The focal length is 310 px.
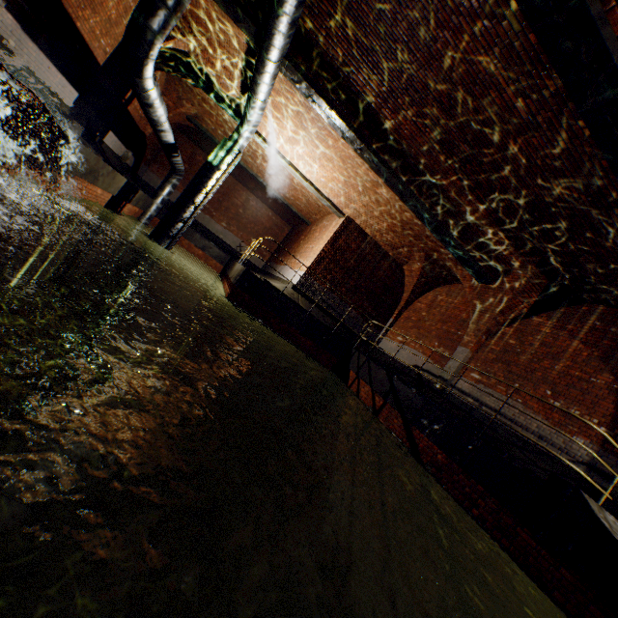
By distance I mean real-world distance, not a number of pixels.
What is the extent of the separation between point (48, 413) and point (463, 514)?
347 inches

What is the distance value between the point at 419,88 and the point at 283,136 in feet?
20.8

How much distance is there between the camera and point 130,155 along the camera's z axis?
15.2 m

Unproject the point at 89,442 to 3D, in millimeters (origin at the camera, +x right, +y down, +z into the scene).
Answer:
(-4932, 3003, 6938)

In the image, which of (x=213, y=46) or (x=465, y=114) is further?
(x=213, y=46)

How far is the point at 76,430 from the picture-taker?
696 cm

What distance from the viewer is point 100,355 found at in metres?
9.95

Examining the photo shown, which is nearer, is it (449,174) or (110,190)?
(449,174)

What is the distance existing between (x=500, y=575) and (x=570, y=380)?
5107 millimetres

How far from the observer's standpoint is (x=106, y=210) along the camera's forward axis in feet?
33.3

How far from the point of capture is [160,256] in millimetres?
11266

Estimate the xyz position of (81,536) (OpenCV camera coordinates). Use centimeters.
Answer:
(-386, 386, 525)

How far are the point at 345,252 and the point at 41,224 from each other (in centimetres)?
1012

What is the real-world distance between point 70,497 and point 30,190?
20.1 ft

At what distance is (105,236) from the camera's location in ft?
41.0

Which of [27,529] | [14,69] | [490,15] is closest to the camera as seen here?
[490,15]

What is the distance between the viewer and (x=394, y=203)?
1032 centimetres

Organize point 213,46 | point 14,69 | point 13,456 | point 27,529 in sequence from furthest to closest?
point 213,46, point 14,69, point 13,456, point 27,529

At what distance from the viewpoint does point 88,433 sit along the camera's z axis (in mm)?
7082

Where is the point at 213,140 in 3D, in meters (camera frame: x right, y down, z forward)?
(-4.86, -8.61, 15.79)

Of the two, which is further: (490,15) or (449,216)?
(449,216)

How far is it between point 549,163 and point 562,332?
518cm

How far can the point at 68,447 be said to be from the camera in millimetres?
6547
